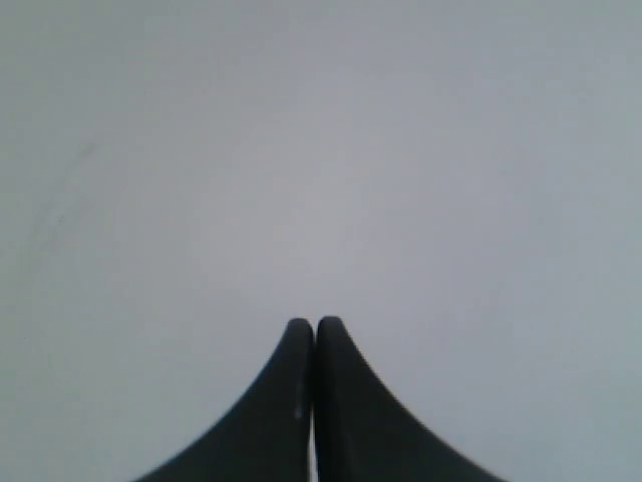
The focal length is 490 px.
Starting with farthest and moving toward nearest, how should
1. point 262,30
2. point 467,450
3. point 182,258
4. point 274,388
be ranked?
point 262,30 → point 182,258 → point 467,450 → point 274,388

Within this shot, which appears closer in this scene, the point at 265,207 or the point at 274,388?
the point at 274,388

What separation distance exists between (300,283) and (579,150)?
22.6 centimetres

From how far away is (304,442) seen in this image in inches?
2.72

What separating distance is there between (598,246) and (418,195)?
12.9 cm

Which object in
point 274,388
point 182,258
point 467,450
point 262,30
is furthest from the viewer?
point 262,30

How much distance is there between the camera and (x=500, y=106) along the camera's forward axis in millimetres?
376

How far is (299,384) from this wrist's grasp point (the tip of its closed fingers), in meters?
0.035

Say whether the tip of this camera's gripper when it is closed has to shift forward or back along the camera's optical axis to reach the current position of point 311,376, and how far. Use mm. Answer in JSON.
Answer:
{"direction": "back", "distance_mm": 28}

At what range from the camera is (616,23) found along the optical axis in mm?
388

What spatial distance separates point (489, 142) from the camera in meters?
0.370

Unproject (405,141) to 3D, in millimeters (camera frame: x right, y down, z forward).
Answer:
(65, -60, 373)

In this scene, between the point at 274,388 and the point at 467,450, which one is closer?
the point at 274,388

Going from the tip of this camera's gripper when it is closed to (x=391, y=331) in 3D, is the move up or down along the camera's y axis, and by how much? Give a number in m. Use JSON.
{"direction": "down", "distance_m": 0.045}

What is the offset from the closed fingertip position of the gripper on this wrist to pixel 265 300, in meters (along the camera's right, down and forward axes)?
(-0.038, 0.024, 0.228)

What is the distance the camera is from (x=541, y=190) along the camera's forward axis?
360 mm

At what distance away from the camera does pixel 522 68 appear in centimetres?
38.2

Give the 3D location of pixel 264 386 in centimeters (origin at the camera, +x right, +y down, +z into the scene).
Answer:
(-0.9, 2.8, 8.4)

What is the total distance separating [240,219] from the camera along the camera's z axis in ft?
1.193

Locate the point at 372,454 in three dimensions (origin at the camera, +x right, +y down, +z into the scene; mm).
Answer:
(7, 30, 65)

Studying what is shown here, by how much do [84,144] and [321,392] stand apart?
35.2 centimetres

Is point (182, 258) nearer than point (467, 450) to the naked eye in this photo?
No

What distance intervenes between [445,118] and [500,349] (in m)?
0.171

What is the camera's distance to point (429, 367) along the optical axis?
0.338m

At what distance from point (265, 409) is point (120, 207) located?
0.325m

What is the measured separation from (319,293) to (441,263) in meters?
0.089

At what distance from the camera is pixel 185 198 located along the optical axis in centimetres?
36.9
